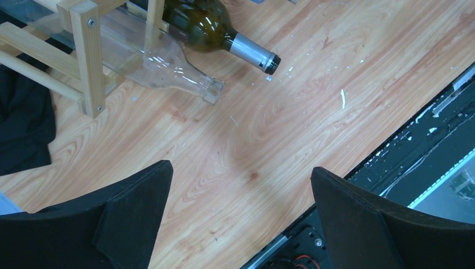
<question>How far is the black cloth at 27,112 beyond where the jaws currently end, along the gripper axis (cm)? Answer in JSON.</question>
<answer>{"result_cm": 18.3}</answer>
<question>depth of the bottle at 196,18
In cm, please. Answer in JSON.</question>
<answer>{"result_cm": 29.9}</answer>
<question>Exercise: find the lateral displacement from the fingertips to the bottle at 196,18. In cm, please. Answer in JSON. Count right as positive.</question>
<answer>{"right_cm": -5.9}</answer>
<question>lateral delta fingertips to the black cloth at 27,112
In cm, please. Answer in JSON. Positive means right.</question>
<answer>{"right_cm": -34.1}</answer>
<question>Relative to my fingertips, how far to the side is the rack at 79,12 (cm)? Answer in JSON. Count right as positive.</question>
<answer>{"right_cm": -11.5}</answer>
<question>What's the approach-axis offset to the rack from the fingertips (cm)? Answer in JSON.</question>
<answer>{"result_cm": 9.2}</answer>
